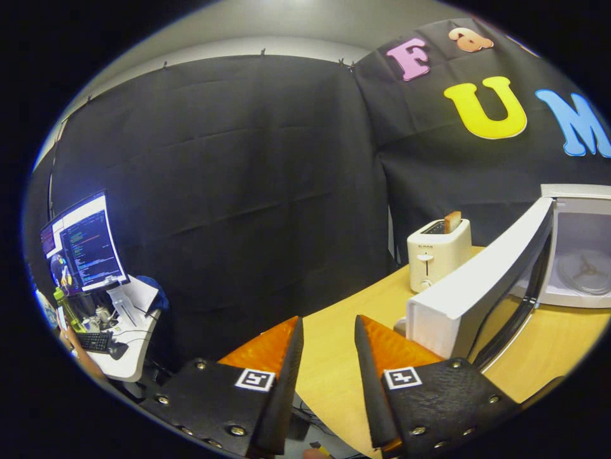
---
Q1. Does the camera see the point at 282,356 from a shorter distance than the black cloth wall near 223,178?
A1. yes

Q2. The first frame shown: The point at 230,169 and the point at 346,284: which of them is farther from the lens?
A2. the point at 346,284

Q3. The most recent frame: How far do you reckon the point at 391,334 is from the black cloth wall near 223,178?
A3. roughly 30.9 inches

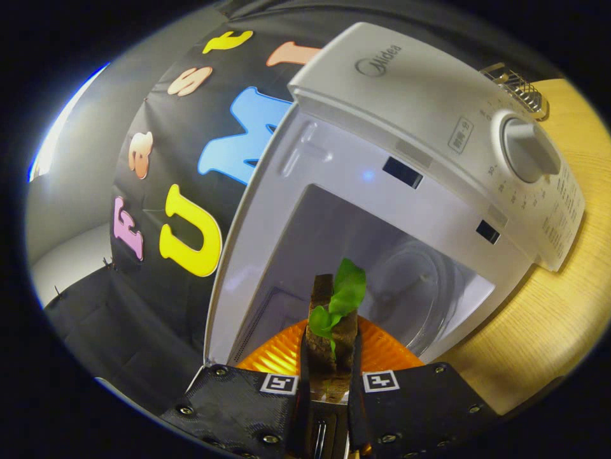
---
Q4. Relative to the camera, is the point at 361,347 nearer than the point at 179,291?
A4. yes

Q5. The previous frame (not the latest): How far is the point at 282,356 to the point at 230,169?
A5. roughly 31.0 inches

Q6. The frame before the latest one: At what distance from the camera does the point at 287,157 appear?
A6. roughly 32.8 inches

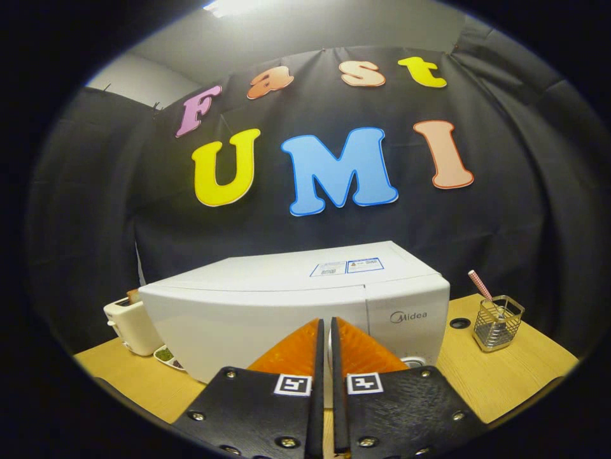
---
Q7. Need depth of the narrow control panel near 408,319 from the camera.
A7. roughly 5.3 inches

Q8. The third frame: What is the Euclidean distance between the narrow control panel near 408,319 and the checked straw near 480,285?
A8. roughly 10.6 inches

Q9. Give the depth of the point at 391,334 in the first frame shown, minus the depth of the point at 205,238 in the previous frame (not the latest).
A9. -22.0 inches

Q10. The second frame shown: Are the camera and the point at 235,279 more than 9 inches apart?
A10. no

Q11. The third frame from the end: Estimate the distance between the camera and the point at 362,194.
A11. roughly 38.8 inches

